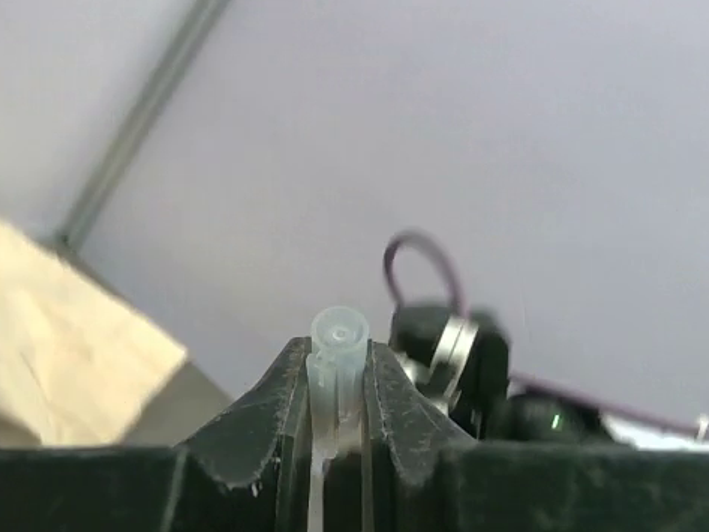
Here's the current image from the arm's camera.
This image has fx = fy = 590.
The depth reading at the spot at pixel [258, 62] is seventy-seven centimetres.
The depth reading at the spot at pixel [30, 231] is eighty centimetres.
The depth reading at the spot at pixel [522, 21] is sixty-nine centimetres.
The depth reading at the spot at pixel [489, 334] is thirty-four centimetres.
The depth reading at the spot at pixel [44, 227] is eighty-two centimetres.
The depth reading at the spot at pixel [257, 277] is eighty-one centimetres.
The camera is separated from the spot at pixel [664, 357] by seventy centimetres.
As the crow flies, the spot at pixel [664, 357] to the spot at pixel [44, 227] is eighty-four centimetres.
